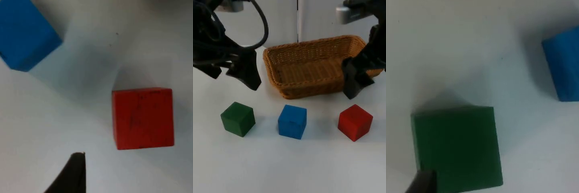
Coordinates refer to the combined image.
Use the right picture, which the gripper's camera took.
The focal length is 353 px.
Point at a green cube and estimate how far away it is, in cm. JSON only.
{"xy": [456, 147], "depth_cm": 21.5}
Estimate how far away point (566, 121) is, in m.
0.277
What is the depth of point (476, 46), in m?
0.270
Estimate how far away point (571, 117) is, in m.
0.278
